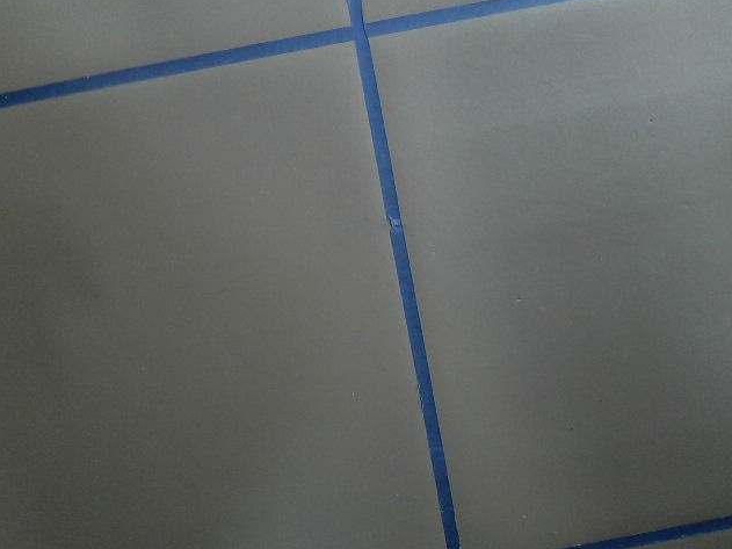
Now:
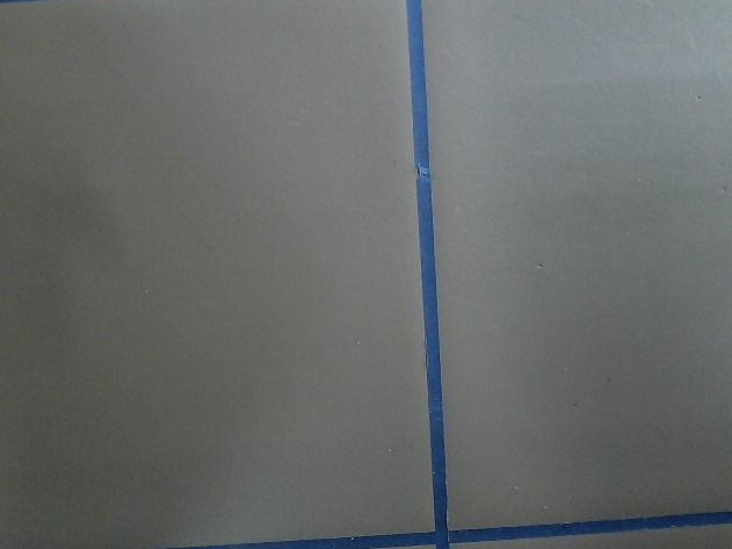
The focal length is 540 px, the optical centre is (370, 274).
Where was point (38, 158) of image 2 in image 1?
[28, 254]
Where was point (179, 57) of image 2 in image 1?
[150, 143]
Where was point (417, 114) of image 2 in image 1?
[382, 169]
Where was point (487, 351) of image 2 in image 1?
[479, 387]
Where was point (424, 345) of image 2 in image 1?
[417, 388]
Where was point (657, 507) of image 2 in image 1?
[664, 520]
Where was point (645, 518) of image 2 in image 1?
[654, 531]
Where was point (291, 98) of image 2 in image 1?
[261, 168]
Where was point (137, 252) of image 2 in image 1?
[131, 332]
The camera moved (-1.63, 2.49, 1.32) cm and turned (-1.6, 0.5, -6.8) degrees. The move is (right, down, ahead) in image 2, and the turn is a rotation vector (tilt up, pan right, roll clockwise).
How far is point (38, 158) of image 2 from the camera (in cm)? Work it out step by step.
Same point in image 1: (28, 254)
Lens distortion: small
Without the rotation = (28, 254) rotated by (1.6, -0.5, 6.8) degrees = (26, 198)
Disparity in y = 198 - 158 = 40 px
Pixels from centre = 198 - 274 = -76 px
Depth = (focal length * move down - pixels from centre * move ahead) / disparity = (540 * 2.49 - (-76) * 1.32) / 40 = (1344.6 - (-100.32)) / 40 = 1444.92 / 40 = 36.1 cm
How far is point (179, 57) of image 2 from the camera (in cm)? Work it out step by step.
Same point in image 1: (150, 143)
Lens distortion: small
Without the rotation = (150, 143) rotated by (1.6, -0.5, 6.8) degrees = (161, 101)
Disparity in y = 101 - 57 = 44 px
Pixels from centre = 101 - 274 = -173 px
Depth = (focal length * move down - pixels from centre * move ahead) / disparity = (540 * 2.49 - (-173) * 1.32) / 44 = (1344.6 - (-228.36)) / 44 = 1572.96 / 44 = 35.7 cm
